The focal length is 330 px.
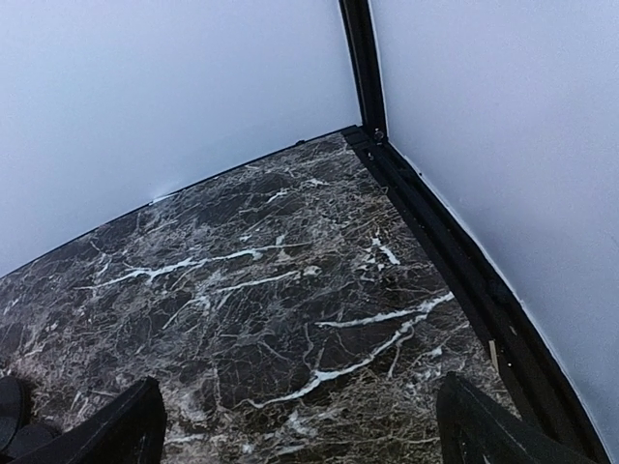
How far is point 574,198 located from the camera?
17.1 centimetres

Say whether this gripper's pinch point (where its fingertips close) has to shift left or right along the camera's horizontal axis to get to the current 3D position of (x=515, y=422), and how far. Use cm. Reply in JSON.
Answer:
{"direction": "right", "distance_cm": 5.2}

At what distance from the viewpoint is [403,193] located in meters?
0.373

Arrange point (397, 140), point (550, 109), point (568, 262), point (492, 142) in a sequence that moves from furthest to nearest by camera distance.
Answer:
point (397, 140)
point (492, 142)
point (568, 262)
point (550, 109)

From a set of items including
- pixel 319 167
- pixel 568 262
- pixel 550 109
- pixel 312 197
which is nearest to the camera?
pixel 550 109

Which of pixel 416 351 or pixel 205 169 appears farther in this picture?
pixel 205 169

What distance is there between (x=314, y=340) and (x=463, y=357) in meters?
0.119

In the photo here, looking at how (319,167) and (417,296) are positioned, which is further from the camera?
(319,167)

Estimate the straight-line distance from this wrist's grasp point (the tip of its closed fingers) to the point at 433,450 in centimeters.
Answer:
15.5

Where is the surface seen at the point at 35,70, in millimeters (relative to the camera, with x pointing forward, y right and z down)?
(306, -354, -217)

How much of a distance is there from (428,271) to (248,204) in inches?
8.91

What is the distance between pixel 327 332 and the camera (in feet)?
0.861

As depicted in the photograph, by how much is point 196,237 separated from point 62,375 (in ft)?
0.777

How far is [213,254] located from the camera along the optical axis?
356 millimetres

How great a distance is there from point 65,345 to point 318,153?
0.411 metres

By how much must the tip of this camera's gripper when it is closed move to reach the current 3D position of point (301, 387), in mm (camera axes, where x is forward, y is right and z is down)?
(142, 0, 66)

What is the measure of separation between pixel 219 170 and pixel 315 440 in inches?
15.88

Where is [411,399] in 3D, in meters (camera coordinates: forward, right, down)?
(0.207, 0.079, 0.119)

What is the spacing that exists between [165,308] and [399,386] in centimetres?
23.8

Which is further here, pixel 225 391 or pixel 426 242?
pixel 426 242

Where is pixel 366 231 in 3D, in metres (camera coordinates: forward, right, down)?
(0.324, 0.065, -0.001)

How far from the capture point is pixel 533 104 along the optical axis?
0.588 feet

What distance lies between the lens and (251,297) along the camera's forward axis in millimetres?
305

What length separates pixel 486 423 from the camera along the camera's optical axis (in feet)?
0.211

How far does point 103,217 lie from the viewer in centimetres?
48.7

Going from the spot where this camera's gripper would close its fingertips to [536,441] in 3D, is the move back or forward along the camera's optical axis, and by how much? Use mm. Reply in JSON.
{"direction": "back", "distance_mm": 43}

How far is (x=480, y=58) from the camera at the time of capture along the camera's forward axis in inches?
8.36
